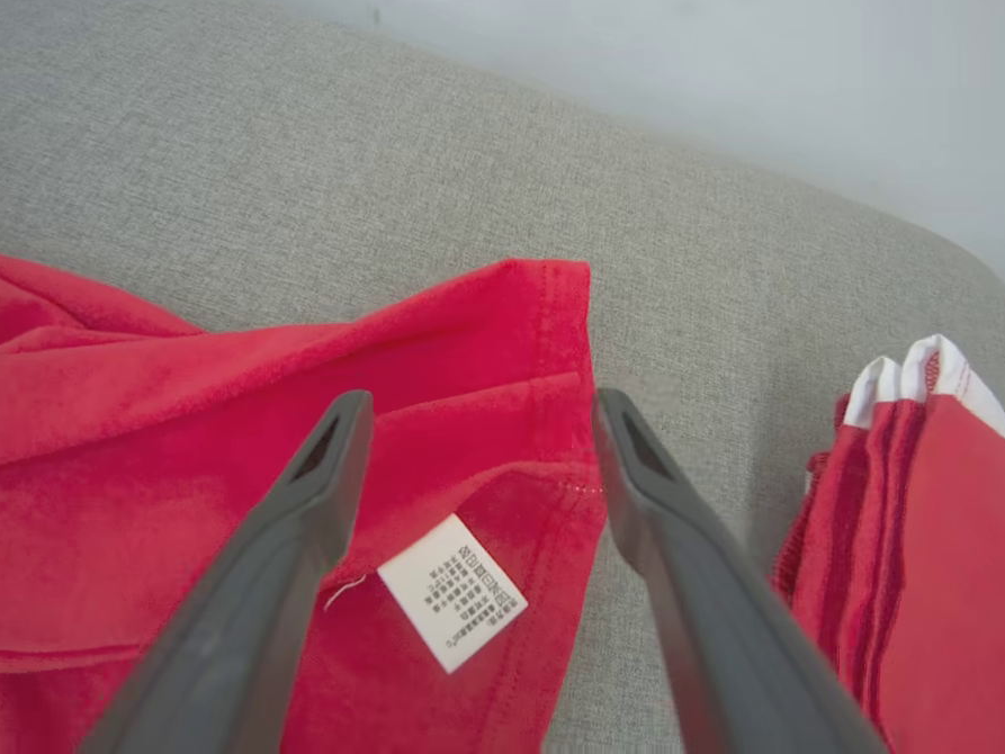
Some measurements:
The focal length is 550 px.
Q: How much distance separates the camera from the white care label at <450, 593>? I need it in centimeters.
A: ~13.5 centimeters
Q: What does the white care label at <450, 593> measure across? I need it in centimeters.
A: ~2.4 centimeters
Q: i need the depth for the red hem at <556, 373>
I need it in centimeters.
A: ~18.7 centimeters
